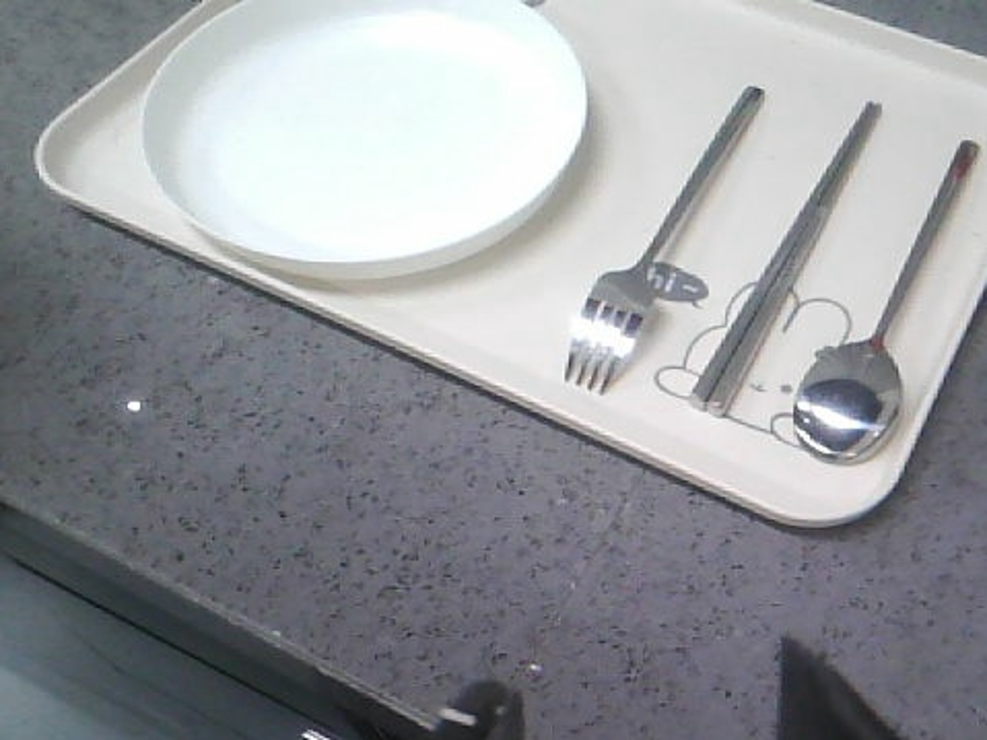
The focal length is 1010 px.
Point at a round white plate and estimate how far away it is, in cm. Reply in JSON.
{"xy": [338, 139], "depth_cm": 43.7}
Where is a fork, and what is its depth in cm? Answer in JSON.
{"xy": [623, 297], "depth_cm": 38.3}
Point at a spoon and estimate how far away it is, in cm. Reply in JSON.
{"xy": [852, 390], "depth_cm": 36.7}
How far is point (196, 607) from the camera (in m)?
0.330
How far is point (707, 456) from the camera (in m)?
0.362
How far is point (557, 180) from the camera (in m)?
0.410
